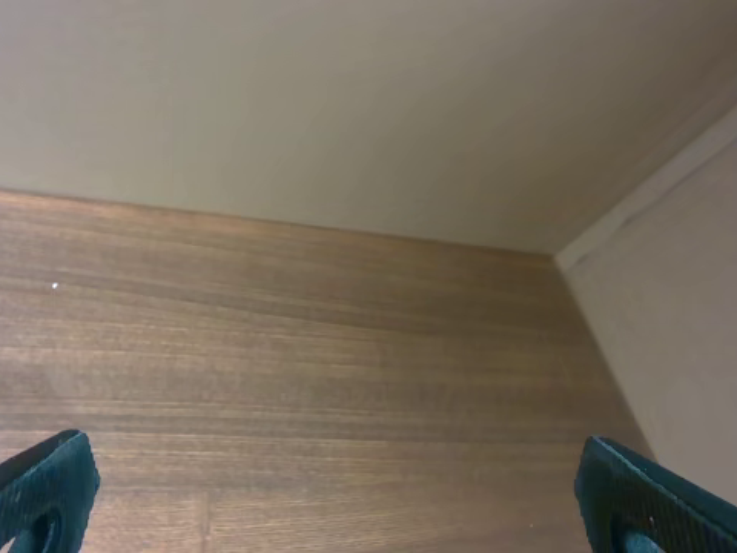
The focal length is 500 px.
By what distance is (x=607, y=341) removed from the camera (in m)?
0.652

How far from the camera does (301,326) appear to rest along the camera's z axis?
48.8 cm

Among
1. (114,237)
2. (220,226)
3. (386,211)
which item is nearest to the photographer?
(114,237)

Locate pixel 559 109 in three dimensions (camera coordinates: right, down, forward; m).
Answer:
(0.186, -0.163, 0.498)

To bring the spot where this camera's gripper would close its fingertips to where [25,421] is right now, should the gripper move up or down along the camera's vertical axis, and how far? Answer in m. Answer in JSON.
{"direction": "down", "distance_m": 0.071}

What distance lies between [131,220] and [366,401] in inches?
11.46

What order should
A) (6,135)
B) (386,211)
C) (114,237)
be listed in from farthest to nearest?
(386,211) > (114,237) > (6,135)

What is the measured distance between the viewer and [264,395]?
430 millimetres

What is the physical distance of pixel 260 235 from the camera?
53.5cm

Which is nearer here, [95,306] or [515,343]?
[95,306]

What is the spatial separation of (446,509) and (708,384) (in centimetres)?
32.5

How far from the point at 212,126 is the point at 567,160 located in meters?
0.379

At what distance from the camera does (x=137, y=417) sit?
37.6 cm

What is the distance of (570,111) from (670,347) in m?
0.294

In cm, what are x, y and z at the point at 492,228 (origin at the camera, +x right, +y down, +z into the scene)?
(15.5, -6.1, 64.0)

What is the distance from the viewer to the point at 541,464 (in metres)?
0.505

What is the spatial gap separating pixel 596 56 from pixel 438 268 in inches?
10.81

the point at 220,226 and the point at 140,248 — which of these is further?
the point at 220,226

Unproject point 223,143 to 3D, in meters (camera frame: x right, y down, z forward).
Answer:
(-0.135, -0.124, 0.454)

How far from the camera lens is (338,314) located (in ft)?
1.693

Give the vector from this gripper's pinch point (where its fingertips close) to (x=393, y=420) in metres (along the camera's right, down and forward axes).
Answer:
(0.030, 0.099, 0.373)

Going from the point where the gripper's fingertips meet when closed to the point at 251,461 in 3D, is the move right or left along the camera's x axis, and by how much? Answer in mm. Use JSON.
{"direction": "left", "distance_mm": 87}

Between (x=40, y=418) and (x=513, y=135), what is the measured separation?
19.26 inches

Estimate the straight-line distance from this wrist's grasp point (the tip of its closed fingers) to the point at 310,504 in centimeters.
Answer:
33.3

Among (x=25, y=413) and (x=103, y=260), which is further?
(x=103, y=260)

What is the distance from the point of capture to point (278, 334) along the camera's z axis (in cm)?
47.2

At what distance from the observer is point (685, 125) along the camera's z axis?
21.73 inches
